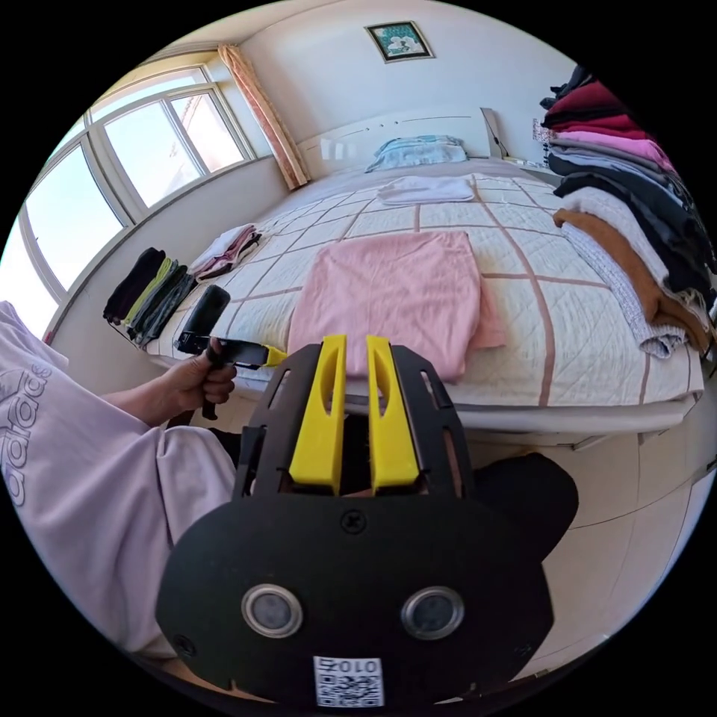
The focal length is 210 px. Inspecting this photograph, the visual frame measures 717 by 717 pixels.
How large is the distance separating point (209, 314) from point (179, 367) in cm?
9.7

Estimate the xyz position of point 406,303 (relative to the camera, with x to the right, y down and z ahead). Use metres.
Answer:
(0.052, -0.069, 0.221)

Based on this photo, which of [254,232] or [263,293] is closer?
[263,293]

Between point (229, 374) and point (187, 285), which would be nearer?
point (229, 374)

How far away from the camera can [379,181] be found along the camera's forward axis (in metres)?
0.76

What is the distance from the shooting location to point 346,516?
1.82 inches

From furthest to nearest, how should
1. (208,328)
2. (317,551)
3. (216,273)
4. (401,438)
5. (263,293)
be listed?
(216,273)
(263,293)
(208,328)
(401,438)
(317,551)

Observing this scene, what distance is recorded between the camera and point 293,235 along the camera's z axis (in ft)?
1.78

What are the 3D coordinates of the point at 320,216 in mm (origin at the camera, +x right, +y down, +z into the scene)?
(-129, -497, 589)

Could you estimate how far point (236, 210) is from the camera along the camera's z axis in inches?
41.77

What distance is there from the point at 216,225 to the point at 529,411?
1660mm

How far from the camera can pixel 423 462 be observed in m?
0.06

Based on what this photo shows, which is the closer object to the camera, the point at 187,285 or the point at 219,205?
the point at 187,285

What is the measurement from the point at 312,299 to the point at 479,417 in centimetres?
27.0

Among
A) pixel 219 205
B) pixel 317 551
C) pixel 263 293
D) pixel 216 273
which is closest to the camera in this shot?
pixel 317 551

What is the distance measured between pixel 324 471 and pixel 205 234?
1531mm

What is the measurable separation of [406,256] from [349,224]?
307 mm

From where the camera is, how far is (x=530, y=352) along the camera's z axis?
0.17 m

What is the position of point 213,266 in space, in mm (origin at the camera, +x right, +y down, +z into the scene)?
(-498, -342, 568)

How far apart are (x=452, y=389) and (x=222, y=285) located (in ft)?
2.05

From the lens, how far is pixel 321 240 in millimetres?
436

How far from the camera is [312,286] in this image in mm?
294

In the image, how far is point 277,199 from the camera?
1322 millimetres
